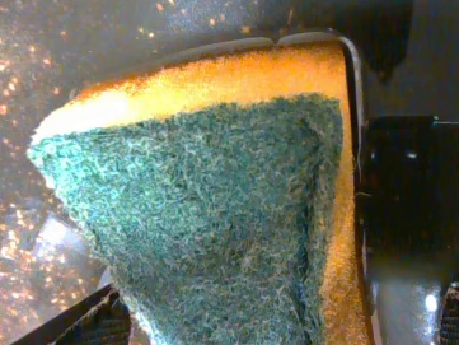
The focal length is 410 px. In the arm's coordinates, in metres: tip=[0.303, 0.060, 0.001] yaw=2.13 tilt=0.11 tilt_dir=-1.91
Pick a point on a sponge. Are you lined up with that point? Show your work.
Sponge: at (192, 158)
Spot straight below the gripper: (284, 291)
Offset right in the picture ≈ -0.011 m
Offset up in the picture ≈ 0.045 m
Picture right, in the arm's axes = (cos(yaw), sin(yaw)) = (cos(2.13), sin(2.13)) = (-0.531, 0.848)
Picture up, in the arm's axes = (-sin(yaw), cos(yaw)) = (-0.848, -0.531)
Move = offset right × picture right + offset up × picture up = -0.011 × (-0.531, 0.848) + 0.045 × (-0.848, -0.531) = (-0.032, -0.033) m
Target = tip + move = (0.303, 0.060) + (-0.032, -0.033) = (0.271, 0.027) m
Distance to move = √((-0.032)² + (-0.033)²) = 0.046 m
Lined up (within 0.02 m)? 0.046 ≥ 0.02, so no
